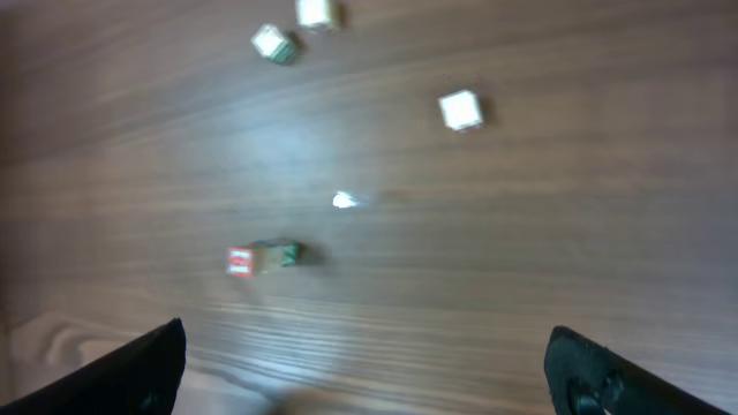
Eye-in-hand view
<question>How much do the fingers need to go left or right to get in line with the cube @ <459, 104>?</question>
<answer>Right: 93 millimeters</answer>
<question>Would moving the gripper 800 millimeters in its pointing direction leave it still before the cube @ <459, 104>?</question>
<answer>No</answer>
